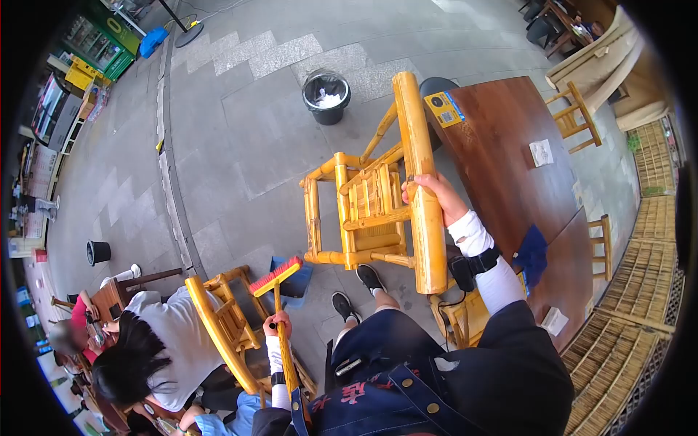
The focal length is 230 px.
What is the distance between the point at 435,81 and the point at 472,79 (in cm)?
94.1

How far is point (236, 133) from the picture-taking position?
134.9 cm

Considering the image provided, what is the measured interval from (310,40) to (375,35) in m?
0.535

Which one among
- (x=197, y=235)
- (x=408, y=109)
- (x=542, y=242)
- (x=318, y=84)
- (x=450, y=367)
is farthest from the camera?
(x=197, y=235)

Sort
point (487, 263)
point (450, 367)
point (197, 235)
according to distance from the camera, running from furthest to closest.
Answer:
point (197, 235) → point (487, 263) → point (450, 367)

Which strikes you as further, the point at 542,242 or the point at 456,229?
the point at 542,242

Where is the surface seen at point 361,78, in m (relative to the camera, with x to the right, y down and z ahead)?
(0.069, -1.028, 1.411)

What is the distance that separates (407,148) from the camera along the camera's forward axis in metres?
0.396

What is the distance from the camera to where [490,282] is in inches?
13.38

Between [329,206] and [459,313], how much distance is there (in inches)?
41.50

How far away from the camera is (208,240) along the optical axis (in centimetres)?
130.8

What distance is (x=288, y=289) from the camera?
117.1 cm

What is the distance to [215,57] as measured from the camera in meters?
1.366

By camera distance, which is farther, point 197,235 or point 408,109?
point 197,235

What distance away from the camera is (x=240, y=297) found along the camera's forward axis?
1.382 meters

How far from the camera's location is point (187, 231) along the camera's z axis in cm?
130.3

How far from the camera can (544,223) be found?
0.662 metres

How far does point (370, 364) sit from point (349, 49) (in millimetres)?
1938

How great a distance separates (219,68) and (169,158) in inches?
34.70

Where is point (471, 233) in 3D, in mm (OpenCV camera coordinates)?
(207, 26, 350)

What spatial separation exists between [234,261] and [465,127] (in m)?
1.491

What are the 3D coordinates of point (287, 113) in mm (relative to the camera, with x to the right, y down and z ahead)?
(-442, -723, 1380)

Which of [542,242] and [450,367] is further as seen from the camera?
[542,242]
